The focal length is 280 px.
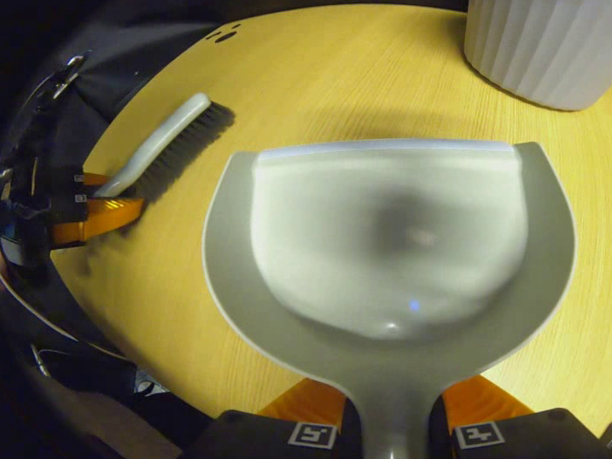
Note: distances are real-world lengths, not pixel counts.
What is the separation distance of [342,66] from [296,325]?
29.5cm

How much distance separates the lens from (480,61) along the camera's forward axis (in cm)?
17.5

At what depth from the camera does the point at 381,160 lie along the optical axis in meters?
0.167

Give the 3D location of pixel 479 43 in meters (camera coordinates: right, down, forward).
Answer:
(0.134, -0.199, 0.156)

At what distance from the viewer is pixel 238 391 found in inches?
7.30

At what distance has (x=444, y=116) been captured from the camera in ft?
0.654

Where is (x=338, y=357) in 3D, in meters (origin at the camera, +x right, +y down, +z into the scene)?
(0.013, 0.075, 0.129)

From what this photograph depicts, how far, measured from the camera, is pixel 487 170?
14.4 centimetres

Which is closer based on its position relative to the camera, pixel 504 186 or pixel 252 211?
pixel 504 186

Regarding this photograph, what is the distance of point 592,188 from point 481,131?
4.66 inches

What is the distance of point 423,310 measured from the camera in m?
0.142

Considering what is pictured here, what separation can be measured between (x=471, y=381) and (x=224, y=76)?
45.8 centimetres

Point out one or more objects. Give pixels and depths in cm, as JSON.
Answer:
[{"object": "square coded markers", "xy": [311, 435], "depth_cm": 6.5}]

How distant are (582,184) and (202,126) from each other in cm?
37.9

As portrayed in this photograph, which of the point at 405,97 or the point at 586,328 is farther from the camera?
the point at 405,97

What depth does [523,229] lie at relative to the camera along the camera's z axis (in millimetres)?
129

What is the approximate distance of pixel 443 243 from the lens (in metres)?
0.149
